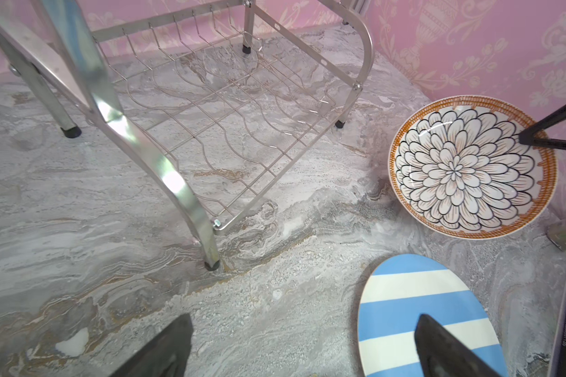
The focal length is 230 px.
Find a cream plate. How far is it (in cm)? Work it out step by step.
Location: (475, 183)
Edges: (407, 209), (518, 139)
Apparent size = sqrt((518 - 407)^2 + (209 - 139)^2) = 131 px
Actual size: about 18.2 cm
Depth = focal length * actual size / apparent size = 230 * 18.2 / 131 = 32.0 cm
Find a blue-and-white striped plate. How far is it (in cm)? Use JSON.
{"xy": [411, 287], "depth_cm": 31.2}
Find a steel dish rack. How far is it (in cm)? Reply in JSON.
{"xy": [224, 83], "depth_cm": 39.5}
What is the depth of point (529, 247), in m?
0.42
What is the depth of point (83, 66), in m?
0.11
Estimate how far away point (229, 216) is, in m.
0.29
